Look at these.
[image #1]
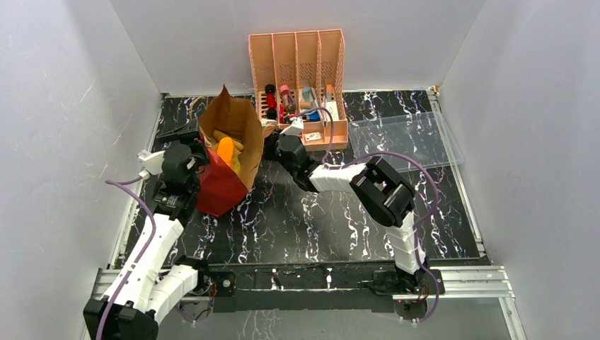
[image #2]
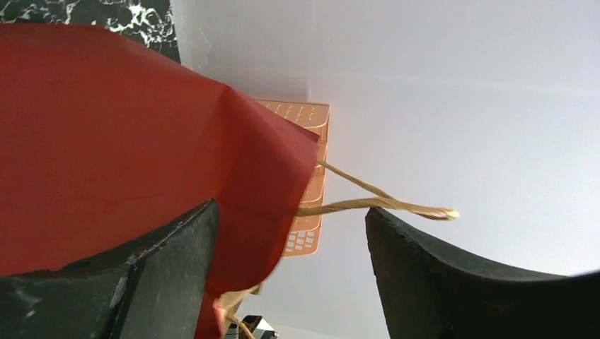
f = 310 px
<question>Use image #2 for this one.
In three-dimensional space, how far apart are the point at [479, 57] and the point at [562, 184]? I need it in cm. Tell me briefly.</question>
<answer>The Euclidean distance from the point at [479, 57] to the point at [562, 184] measures 32 cm.</answer>
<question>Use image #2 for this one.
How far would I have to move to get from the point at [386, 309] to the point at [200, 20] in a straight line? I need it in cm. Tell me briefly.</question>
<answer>The estimated distance from the point at [200, 20] to the point at [386, 309] is 56 cm.</answer>
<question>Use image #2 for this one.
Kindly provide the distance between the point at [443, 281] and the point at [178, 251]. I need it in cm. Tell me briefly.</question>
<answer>The straight-line distance between the point at [443, 281] and the point at [178, 251] is 8 cm.</answer>
